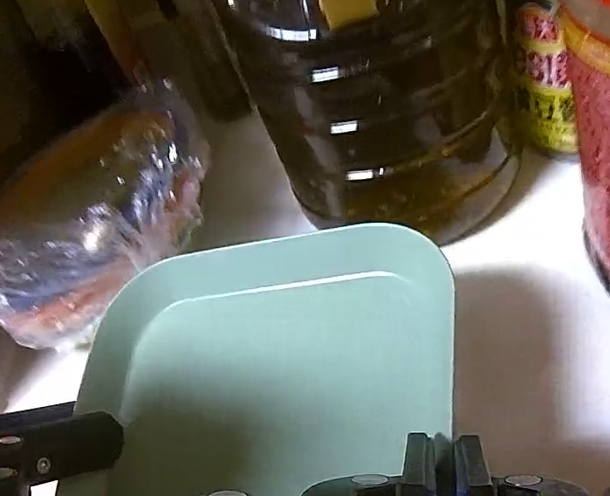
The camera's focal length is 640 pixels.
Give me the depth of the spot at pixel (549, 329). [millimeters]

The spot at pixel (549, 329) sits about 236 millimeters away.

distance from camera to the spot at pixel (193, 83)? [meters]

The camera is 0.42 meters from the spot at pixel (193, 83).

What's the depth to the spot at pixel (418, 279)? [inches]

Roughly 8 inches from the viewpoint.

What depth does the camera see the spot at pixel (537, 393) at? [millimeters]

I'd estimate 219 millimeters.

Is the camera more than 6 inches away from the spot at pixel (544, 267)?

Yes

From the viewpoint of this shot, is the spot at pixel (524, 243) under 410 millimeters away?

Yes

